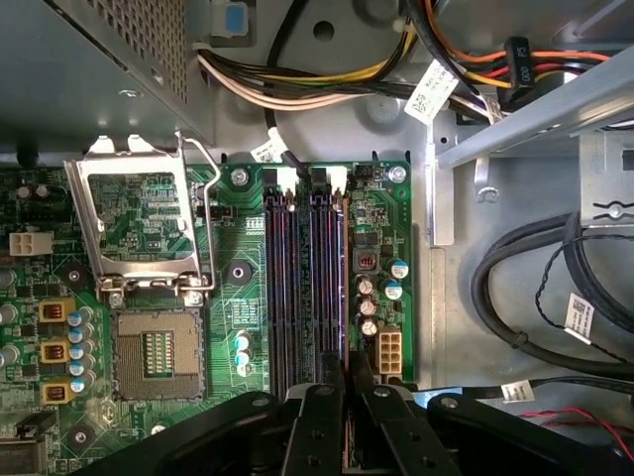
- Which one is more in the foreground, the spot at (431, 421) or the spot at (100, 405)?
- The spot at (431, 421).
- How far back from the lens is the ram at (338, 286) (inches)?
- About 6.8 inches.
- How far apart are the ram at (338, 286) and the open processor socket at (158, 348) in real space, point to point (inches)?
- About 3.5 inches.
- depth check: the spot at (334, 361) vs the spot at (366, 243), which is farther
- The spot at (366, 243).
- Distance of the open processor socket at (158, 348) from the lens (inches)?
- About 7.1 inches.
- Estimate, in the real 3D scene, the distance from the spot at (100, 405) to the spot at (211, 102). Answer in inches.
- About 5.9 inches.
